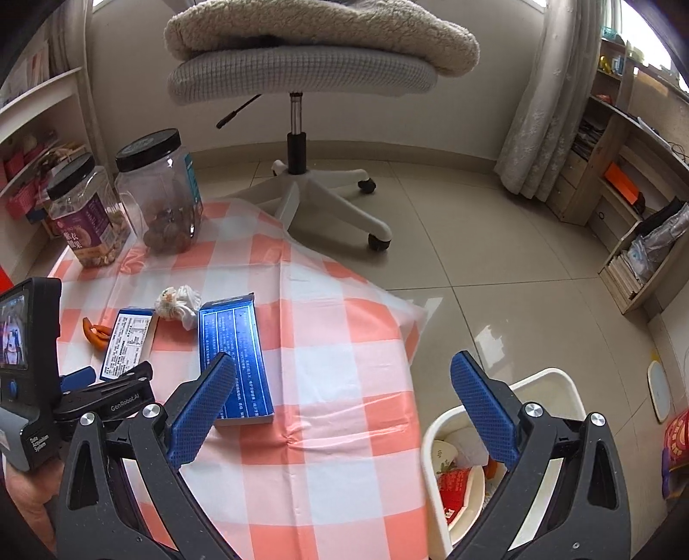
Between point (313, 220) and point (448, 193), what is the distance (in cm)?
59.3

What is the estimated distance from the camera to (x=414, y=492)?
0.542ft

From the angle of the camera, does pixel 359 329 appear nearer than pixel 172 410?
No

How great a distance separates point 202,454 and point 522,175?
4.500 feet

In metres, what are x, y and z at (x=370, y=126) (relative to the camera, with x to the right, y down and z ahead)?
(0.113, -0.692, 1.033)

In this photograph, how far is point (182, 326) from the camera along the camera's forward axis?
0.824ft

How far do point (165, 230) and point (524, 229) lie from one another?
3.867ft

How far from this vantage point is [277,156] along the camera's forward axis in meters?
1.086

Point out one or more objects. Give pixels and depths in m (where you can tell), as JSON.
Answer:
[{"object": "white trash bin", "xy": [556, 379], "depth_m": 0.234}, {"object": "office chair", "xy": [310, 69], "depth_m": 0.279}, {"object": "peel", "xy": [95, 334]}]

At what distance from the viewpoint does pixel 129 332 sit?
0.216 metres

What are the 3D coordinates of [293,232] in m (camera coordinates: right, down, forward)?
(-0.147, -0.144, 0.755)

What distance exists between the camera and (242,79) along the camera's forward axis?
10.27 inches

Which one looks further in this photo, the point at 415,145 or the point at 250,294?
the point at 415,145

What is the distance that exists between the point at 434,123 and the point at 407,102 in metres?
0.170

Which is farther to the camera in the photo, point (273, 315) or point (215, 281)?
point (215, 281)

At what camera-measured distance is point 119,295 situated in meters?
0.260

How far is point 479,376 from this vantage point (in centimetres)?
8.7

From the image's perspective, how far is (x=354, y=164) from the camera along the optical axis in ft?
3.594
